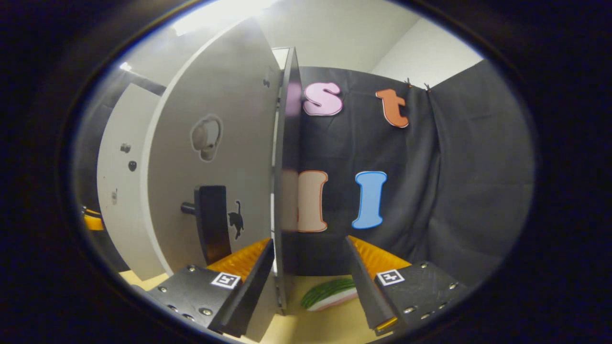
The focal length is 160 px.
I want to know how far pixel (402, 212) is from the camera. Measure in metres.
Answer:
approx. 0.68 metres
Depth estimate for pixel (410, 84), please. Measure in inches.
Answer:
approx. 26 inches
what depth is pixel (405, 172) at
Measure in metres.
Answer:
approx. 0.69 metres
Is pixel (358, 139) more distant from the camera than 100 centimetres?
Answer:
nope
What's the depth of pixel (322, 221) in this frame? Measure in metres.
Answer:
approx. 0.69 metres
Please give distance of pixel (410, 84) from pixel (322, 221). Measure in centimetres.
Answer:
approx. 113 centimetres
